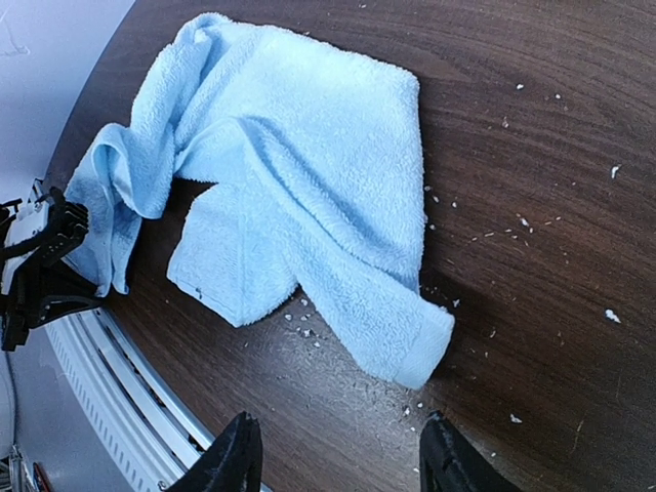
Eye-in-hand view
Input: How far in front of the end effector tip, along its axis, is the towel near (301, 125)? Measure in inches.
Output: 5.6
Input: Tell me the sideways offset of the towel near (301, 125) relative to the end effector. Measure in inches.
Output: 0.8 left
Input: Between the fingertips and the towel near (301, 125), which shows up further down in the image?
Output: the fingertips
